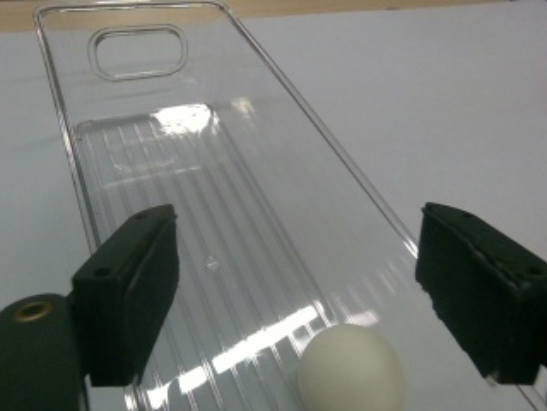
Q1. Tell me how far into the scene the point at (69,64) sits, measured from the camera.
[A] 37.1 inches [B] 19.8 inches [C] 10.6 inches [D] 69.4 inches
A1. [C]

Q2. How far do you reckon the ribbed tray floor at pixel (156,172) is from the ball at pixel (349,369)?
[A] 5.9 inches [B] 10.9 inches
A2. [A]

Q3. Which is further into the scene, the ribbed tray floor at pixel (156,172) or the ball at pixel (349,369)?
[A] the ribbed tray floor [B] the ball
A3. [A]

Q4. Please tell me the depth of the point at (125,137) as seen from the camera.
[A] 9.2 inches [B] 19.3 inches [C] 4.4 inches [D] 40.2 inches
A4. [A]

Q5. The point at (517,338) — depth?
[A] 0.8 inches [B] 0.5 inches [C] 2.7 inches [D] 1.5 inches
A5. [C]

